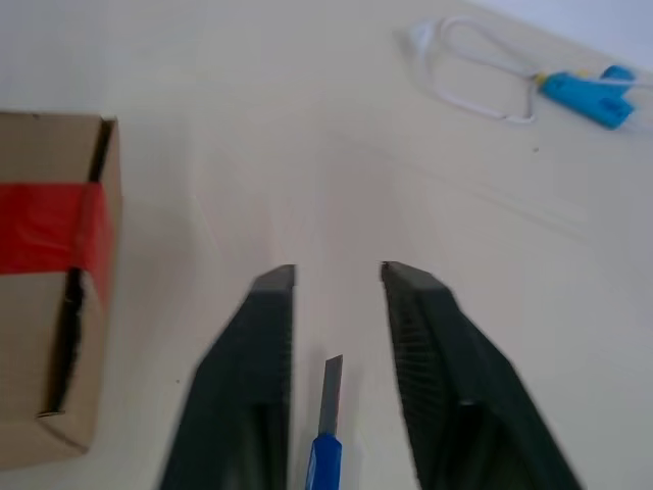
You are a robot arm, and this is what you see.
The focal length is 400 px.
| point 391,301 camera distance (millimeters) | 91 |
| point 26,328 observed depth (millimeters) | 139 |
| depth to point 46,360 (millimeters) | 134 |
